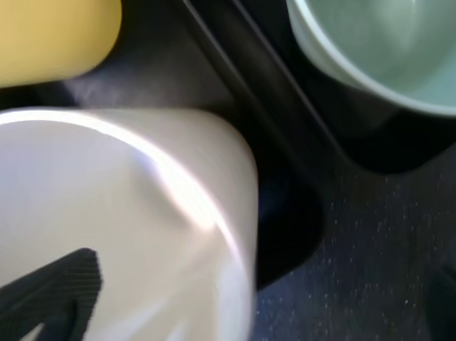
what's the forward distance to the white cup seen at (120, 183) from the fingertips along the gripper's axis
~2.1 in

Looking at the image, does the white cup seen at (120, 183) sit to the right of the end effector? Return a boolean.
false

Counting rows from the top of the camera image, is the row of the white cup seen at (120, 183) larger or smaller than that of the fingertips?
smaller

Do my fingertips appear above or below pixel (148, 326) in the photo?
above

